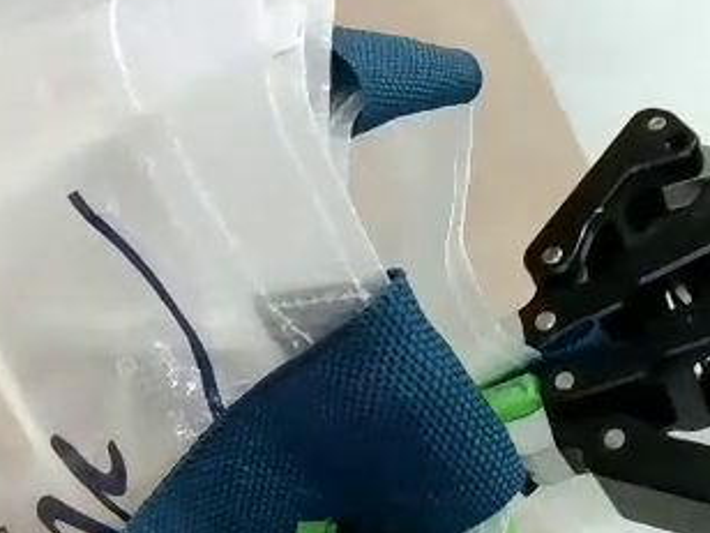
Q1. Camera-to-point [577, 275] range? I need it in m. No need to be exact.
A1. 0.18 metres

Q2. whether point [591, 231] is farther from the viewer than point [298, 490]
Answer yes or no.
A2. Yes

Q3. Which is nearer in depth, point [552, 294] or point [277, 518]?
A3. Point [277, 518]

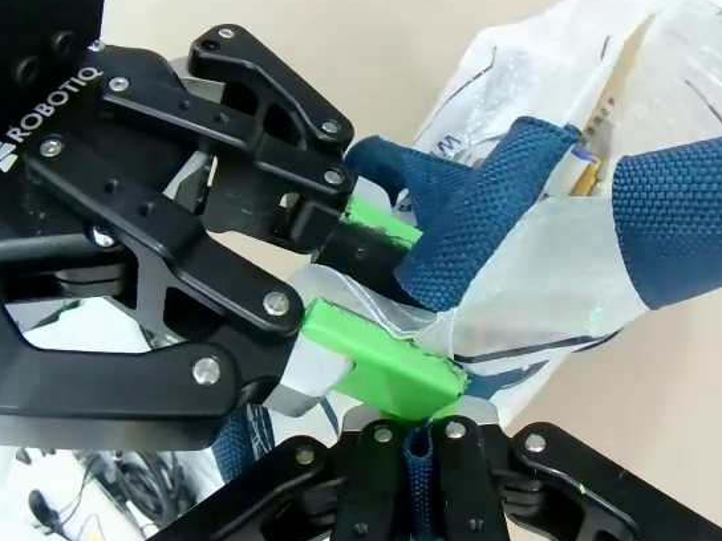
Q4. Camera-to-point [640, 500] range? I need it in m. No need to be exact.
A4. 0.07 metres

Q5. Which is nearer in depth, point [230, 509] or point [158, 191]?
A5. Point [230, 509]

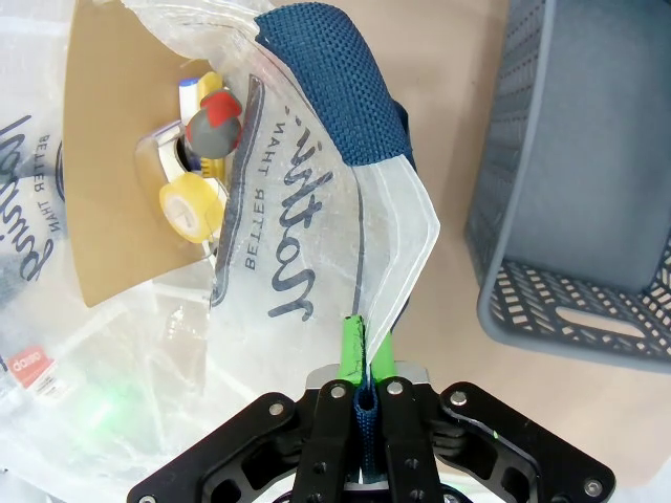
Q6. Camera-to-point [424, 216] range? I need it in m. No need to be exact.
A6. 0.12 metres

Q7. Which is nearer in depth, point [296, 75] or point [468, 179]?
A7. Point [296, 75]

